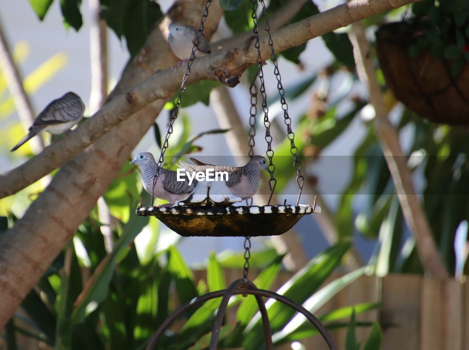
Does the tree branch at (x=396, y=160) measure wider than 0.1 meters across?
No

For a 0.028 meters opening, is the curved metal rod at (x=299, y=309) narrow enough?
Yes

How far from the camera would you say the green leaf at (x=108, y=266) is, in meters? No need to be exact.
~1.6 meters

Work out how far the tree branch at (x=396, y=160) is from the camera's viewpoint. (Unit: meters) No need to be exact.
~2.0 meters

